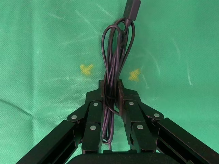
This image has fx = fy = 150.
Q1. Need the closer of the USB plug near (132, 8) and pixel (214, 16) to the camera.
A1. USB plug near (132, 8)

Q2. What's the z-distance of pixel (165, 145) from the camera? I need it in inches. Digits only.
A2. 3.8

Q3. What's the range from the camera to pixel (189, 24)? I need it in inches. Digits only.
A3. 7.1

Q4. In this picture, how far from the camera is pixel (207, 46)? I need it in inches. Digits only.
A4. 7.4

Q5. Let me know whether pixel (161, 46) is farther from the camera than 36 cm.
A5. No.

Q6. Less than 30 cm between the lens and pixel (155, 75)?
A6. Yes.

